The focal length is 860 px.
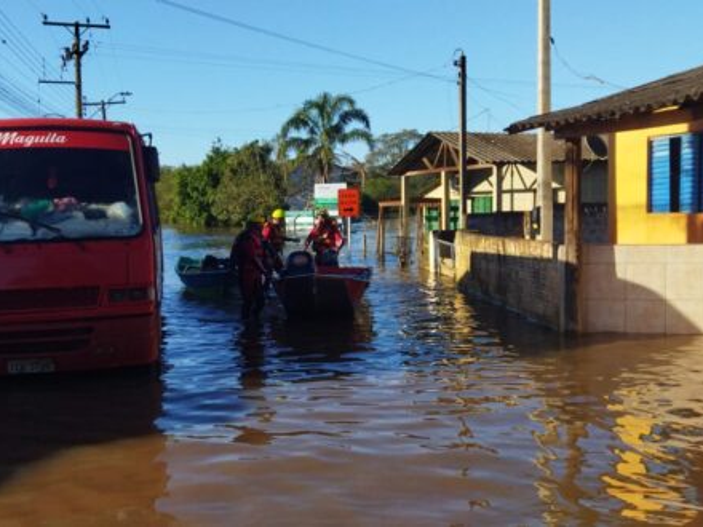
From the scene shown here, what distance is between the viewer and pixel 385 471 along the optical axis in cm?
581

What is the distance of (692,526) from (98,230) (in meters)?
5.56

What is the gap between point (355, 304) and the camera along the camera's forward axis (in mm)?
14404

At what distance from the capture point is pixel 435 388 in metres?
8.59

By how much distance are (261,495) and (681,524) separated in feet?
7.87

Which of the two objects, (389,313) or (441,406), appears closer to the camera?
(441,406)

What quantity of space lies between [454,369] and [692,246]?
13.3 ft

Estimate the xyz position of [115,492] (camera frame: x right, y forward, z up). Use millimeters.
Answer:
(-1494, 5375, -1455)

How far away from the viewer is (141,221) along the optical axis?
8.18 meters

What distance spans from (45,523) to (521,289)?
10690 mm

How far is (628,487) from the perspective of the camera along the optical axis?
219 inches

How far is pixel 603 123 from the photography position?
12.8 meters

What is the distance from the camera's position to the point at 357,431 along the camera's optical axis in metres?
6.86

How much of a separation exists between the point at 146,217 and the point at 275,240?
342 inches

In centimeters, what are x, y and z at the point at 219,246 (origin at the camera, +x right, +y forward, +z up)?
(-664, 4312, 84)

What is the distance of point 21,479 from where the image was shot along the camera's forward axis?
18.2ft

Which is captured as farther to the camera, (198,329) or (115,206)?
(198,329)

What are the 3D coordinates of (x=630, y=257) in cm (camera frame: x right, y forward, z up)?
(366, 1179, 7)

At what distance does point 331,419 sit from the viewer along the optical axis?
24.0 ft

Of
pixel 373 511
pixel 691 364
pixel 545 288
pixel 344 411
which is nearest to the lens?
pixel 373 511

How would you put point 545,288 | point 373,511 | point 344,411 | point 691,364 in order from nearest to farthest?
point 373,511 < point 344,411 < point 691,364 < point 545,288

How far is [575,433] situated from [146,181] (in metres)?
4.66

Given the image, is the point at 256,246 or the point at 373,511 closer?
the point at 373,511
